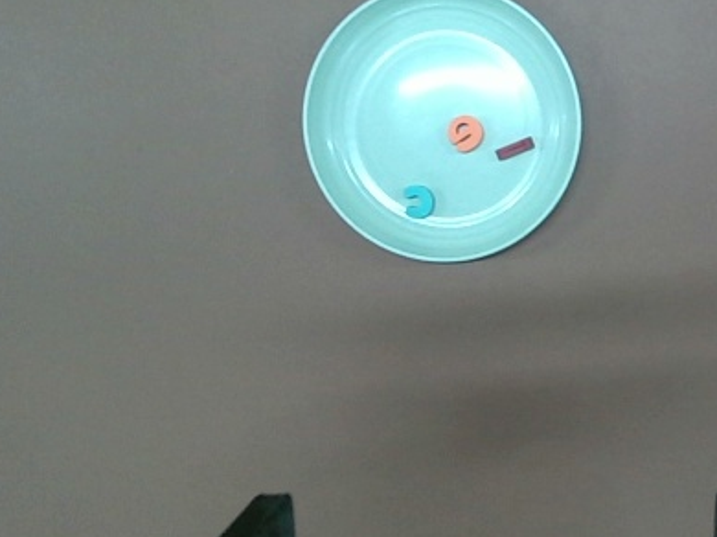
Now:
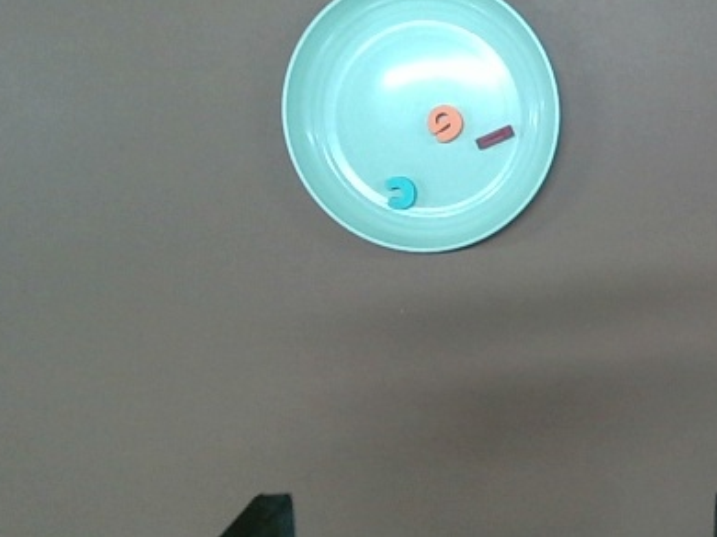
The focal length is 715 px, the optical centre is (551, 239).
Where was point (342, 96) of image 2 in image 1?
[363, 103]
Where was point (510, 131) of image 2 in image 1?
[530, 143]
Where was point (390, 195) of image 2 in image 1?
[408, 204]
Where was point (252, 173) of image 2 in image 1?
[270, 178]
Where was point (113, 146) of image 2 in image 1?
[130, 147]
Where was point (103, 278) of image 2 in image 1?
[116, 280]
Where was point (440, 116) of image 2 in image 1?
[460, 126]
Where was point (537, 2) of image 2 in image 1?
[561, 15]
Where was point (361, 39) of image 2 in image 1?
[384, 47]
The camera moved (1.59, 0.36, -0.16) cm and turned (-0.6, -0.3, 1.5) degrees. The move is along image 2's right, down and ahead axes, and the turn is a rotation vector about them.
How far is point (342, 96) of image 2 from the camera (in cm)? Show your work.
Match in image 1: (363, 103)
Lens distortion: small
Without the rotation = (363, 103) rotated by (0.6, 0.3, -1.5) degrees = (363, 100)
Parallax in x = 363 - 342 = 21 px
Pixels from centre = 363 - 551 = -188 px
Depth = (focal length * move right - pixels from centre * move ahead) / parallax = (715 * 1.59 - (-188) * (-0.16)) / 21 = (1136.85 - 30.08) / 21 = 1106.77 / 21 = 52.7 cm
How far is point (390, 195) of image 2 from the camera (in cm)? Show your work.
Match in image 1: (408, 204)
Lens distortion: small
Without the rotation = (408, 204) rotated by (0.6, 0.3, -1.5) degrees = (411, 200)
Parallax in x = 411 - 390 = 21 px
Pixels from centre = 411 - 551 = -140 px
Depth = (focal length * move right - pixels from centre * move ahead) / parallax = (715 * 1.59 - (-140) * (-0.16)) / 21 = (1136.85 - 22.4) / 21 = 1114.45 / 21 = 53.1 cm
